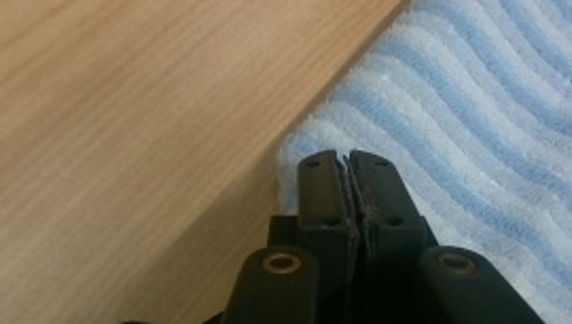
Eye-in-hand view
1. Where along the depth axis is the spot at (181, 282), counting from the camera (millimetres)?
120 mm.
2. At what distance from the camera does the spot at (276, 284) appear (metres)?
0.069 m.
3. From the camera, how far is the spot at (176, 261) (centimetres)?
12.1 cm.
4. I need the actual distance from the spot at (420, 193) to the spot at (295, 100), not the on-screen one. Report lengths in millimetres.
46 mm.
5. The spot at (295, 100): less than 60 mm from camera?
No.
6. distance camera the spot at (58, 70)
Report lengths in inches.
5.2 in.
